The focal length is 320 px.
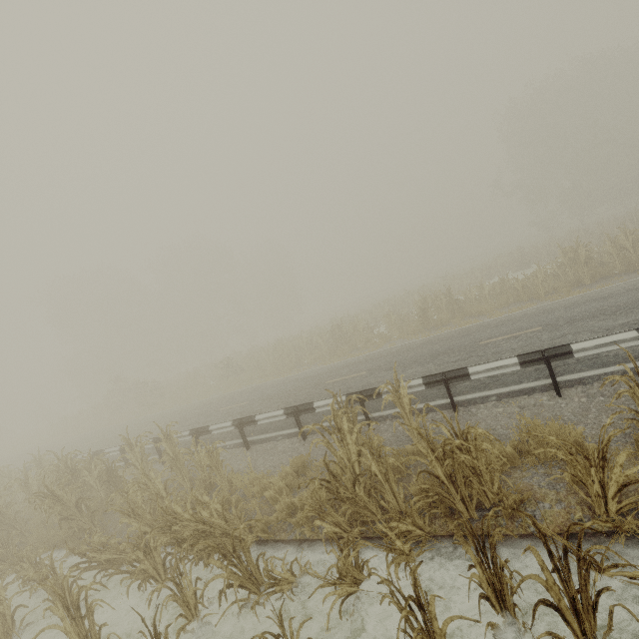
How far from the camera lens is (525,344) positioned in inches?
352

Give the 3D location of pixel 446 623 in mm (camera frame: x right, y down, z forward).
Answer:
(1142, 2726, 2865)

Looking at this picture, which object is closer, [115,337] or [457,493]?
[457,493]

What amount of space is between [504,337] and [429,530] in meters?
7.41

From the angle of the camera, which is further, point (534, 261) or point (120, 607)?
point (534, 261)

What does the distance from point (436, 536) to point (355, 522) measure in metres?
1.18

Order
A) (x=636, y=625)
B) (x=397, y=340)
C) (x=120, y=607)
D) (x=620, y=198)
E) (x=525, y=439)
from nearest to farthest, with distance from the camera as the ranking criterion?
(x=636, y=625), (x=525, y=439), (x=120, y=607), (x=397, y=340), (x=620, y=198)

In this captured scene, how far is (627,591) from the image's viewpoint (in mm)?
3402

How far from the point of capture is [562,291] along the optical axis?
47.2 ft

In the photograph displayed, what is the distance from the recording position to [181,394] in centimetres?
2522

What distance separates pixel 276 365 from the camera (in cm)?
2038

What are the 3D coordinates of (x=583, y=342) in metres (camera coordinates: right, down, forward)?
(5.17, 0.46, 6.25)

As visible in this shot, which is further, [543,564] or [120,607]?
[120,607]

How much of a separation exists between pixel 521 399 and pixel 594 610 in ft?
14.1

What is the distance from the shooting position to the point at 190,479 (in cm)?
920

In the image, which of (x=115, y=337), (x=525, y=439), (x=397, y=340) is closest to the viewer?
(x=525, y=439)

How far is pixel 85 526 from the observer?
8117 mm

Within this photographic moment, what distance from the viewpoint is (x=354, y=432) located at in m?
5.12

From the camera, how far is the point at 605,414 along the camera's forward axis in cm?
537
